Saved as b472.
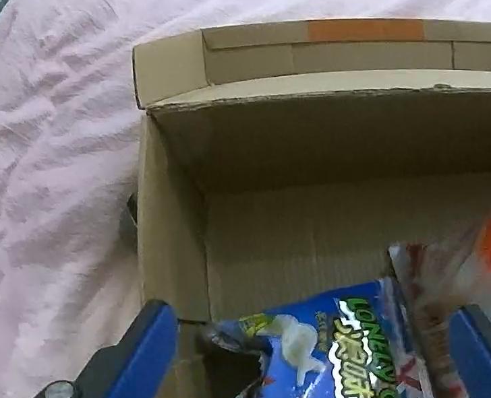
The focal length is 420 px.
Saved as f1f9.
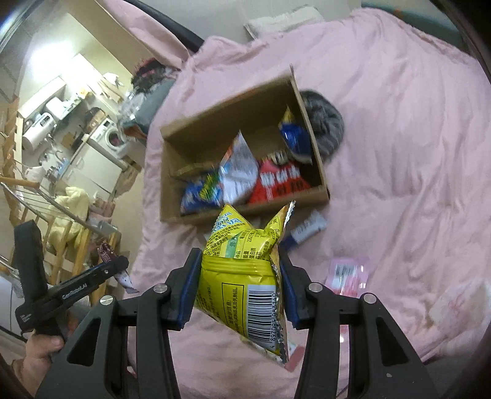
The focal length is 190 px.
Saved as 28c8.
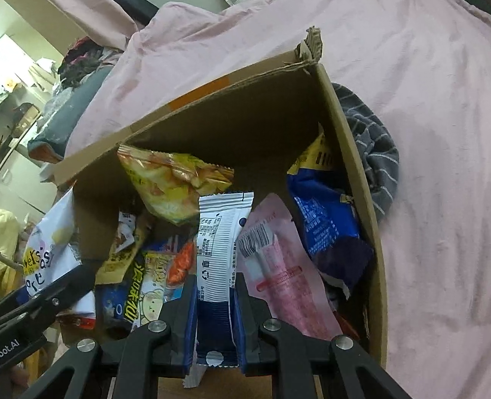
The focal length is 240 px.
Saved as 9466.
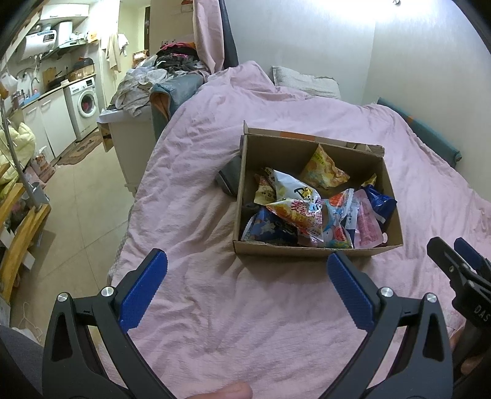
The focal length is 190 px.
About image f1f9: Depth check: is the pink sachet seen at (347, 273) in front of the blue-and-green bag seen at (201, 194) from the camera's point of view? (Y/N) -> Y
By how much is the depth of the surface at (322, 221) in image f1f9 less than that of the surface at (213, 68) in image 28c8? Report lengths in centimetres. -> 29.6
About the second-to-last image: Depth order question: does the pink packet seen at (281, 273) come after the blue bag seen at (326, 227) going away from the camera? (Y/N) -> Y
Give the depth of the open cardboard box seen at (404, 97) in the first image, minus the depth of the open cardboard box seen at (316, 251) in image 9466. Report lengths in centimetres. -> -8.4
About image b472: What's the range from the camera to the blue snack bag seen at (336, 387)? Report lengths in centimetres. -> 17.1
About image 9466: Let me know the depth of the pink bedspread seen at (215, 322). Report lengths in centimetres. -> 21.3
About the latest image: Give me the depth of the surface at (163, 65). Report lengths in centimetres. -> 69.6
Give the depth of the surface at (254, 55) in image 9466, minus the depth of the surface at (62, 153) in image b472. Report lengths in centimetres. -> 95.1
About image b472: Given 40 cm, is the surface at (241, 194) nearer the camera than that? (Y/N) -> Y
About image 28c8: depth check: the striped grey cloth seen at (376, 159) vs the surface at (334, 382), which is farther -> striped grey cloth seen at (376, 159)
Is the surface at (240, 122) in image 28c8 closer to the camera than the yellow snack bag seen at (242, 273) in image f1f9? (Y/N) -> N
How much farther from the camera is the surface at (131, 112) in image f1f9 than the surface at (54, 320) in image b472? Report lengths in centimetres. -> 52.9
